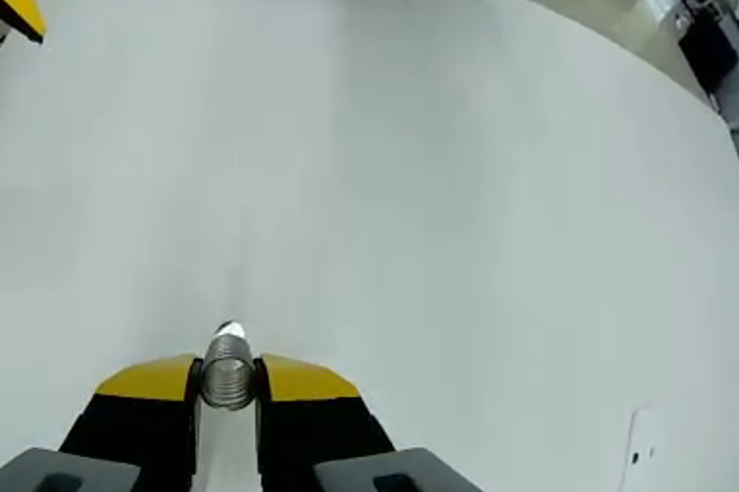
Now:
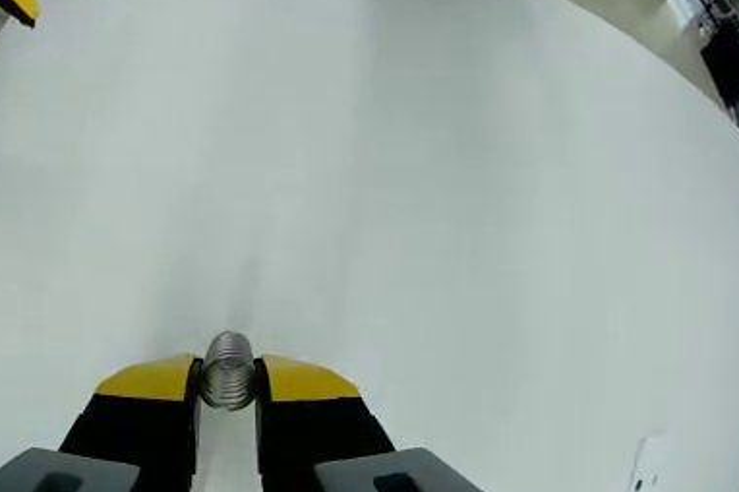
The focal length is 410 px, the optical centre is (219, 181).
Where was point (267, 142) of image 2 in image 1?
[253, 152]
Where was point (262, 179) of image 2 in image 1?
[249, 186]
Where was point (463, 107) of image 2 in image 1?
[435, 112]
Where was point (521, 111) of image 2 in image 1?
[492, 112]
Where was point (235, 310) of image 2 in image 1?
[227, 314]
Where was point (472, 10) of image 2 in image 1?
[442, 20]
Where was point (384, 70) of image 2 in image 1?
[358, 81]
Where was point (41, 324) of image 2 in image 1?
[46, 331]
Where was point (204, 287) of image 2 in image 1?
[200, 289]
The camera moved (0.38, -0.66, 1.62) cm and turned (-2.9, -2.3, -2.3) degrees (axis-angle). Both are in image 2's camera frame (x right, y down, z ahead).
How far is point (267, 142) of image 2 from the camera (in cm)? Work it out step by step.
Match in image 1: (253, 152)
Lens distortion: small
With the camera's turn undone = (253, 152) rotated by (2.9, 2.3, 2.3) degrees = (271, 133)
Disparity in y = 133 − 142 = -9 px, too small to triangulate
Depth ≈ 23.3 cm
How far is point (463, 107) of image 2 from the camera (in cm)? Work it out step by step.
Match in image 1: (435, 112)
Lens distortion: too large to triangulate
Depth ≈ 24.3 cm
